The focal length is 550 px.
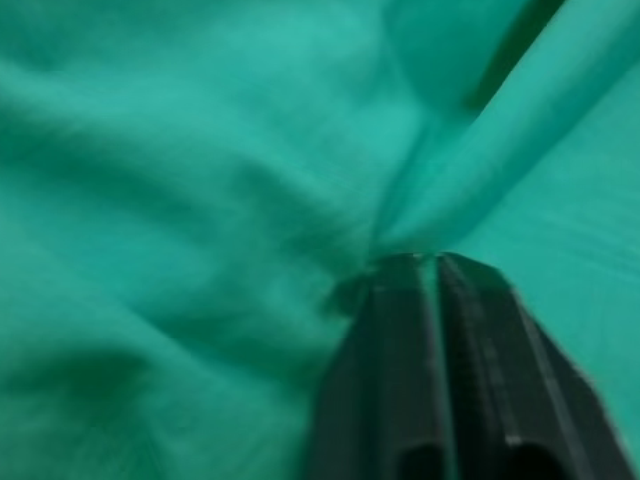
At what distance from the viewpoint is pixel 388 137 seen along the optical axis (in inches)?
3.74

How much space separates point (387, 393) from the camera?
64 mm

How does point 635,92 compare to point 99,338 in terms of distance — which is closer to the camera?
point 99,338

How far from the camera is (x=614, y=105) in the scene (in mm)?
106

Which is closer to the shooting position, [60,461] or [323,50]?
[60,461]

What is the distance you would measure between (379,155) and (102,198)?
1.71 inches

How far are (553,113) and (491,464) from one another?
67 millimetres

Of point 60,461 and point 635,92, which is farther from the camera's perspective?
point 635,92

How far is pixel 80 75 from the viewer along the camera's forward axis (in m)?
0.08

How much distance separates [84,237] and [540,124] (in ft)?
0.26

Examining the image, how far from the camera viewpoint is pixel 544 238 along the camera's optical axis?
0.331 feet

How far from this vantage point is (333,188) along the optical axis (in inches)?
3.40

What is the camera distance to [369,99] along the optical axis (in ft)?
0.31

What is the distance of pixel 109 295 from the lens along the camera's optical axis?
0.07m

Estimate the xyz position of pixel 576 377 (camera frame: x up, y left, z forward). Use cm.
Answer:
(-1.7, -3.1, 6.5)

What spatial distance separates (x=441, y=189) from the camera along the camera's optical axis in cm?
9.5

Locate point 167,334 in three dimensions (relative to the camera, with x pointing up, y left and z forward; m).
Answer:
(-0.012, 0.020, 0.074)

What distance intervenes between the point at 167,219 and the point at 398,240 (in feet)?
0.12

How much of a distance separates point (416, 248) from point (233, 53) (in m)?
0.04

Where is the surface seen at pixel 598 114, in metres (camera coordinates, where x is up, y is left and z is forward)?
(0.025, -0.057, 0.106)

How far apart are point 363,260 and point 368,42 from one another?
4.0 centimetres
